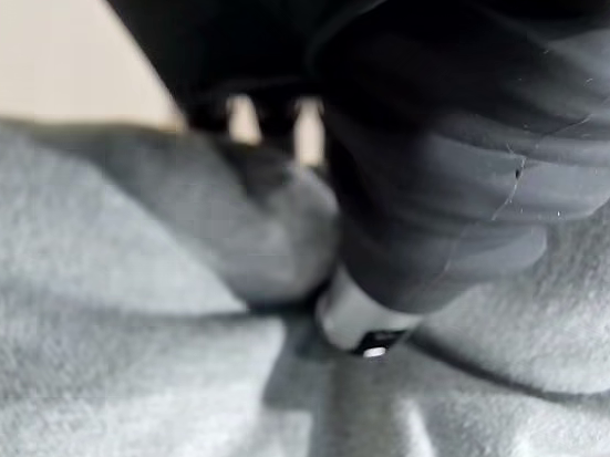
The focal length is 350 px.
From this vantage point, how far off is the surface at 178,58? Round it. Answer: Approximately 4 in.
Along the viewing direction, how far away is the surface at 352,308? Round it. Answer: Approximately 3 in.
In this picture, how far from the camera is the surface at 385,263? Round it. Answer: Approximately 3 in.
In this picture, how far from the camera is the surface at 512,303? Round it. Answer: Approximately 3 in.
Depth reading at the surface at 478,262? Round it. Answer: Approximately 3 in.
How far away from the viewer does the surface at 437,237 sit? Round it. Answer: Approximately 3 in.
